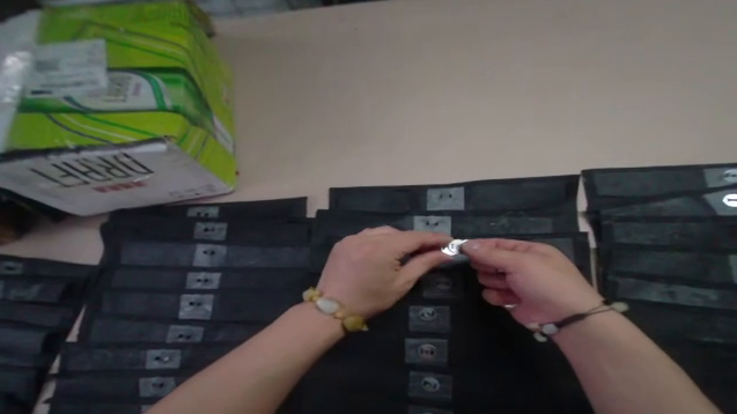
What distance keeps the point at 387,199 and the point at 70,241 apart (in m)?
0.419

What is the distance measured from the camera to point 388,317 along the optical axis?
0.346 m

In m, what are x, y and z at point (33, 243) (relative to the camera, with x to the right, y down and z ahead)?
(-0.452, 0.067, 0.492)

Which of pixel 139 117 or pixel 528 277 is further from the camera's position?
pixel 139 117

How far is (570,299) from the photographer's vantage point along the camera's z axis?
24.5cm

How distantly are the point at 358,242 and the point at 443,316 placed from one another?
0.145m

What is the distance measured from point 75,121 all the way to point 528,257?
444 mm

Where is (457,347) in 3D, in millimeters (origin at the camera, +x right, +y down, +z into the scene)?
(83, 172, 314)

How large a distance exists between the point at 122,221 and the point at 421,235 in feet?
1.334

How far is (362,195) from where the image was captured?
0.435 m

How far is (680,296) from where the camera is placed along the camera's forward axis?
0.317 metres

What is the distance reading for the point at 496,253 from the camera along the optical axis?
0.957 feet

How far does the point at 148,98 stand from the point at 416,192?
297 mm

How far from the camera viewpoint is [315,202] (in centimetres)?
44.0

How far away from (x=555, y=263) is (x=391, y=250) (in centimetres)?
12.5

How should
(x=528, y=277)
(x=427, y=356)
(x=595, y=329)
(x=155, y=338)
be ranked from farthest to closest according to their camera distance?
(x=155, y=338)
(x=427, y=356)
(x=528, y=277)
(x=595, y=329)

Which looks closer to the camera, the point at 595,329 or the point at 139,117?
the point at 595,329

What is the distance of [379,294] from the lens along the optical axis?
0.275 meters

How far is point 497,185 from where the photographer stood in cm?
40.6

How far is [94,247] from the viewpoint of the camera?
0.462m

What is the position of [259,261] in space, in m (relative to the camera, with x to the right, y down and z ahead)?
(-0.124, 0.083, 0.412)

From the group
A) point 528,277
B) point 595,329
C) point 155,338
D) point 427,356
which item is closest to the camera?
point 595,329

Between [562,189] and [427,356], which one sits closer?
[427,356]
